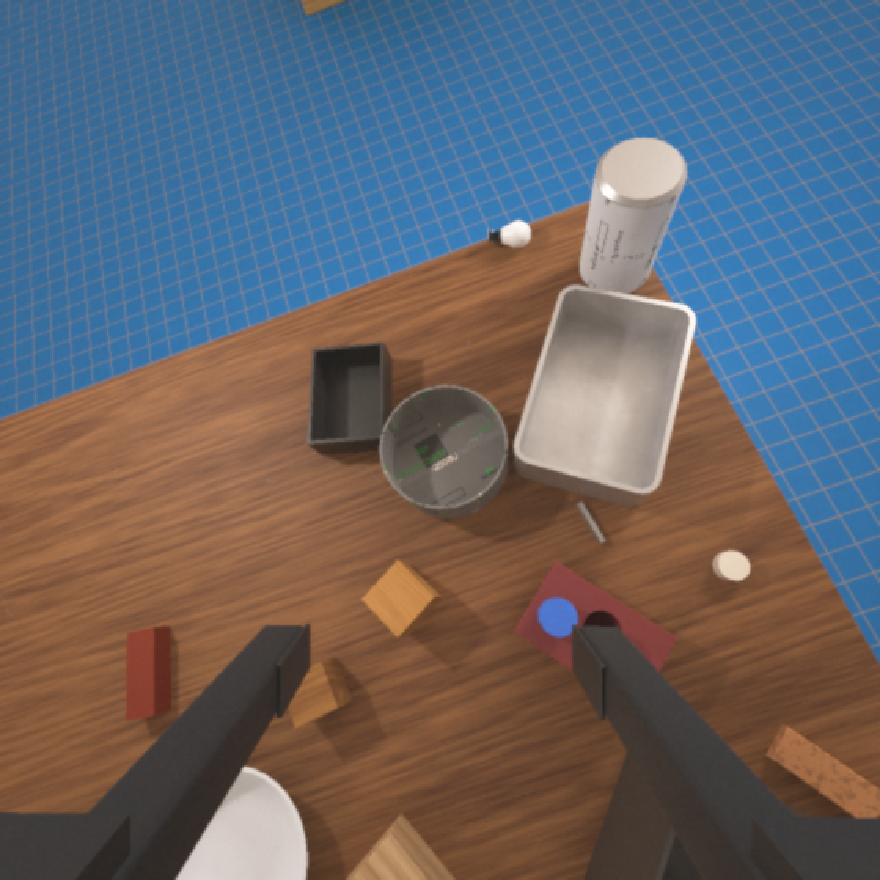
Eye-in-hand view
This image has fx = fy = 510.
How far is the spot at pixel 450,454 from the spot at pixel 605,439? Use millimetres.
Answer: 137 millimeters
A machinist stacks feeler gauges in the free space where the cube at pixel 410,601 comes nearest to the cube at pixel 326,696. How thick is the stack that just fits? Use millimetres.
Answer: 55 millimeters
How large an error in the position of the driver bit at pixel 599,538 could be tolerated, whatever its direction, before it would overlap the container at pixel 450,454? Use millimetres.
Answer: 64 millimeters
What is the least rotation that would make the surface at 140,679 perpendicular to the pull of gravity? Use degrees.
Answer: 0°
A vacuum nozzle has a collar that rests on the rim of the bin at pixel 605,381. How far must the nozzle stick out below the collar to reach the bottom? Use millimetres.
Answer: 49 millimeters
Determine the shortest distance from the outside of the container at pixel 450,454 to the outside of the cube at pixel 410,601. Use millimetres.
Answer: 46 millimeters
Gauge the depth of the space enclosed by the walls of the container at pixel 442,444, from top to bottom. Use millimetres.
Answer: 38 millimeters
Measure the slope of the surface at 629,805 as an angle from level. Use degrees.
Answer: 90°
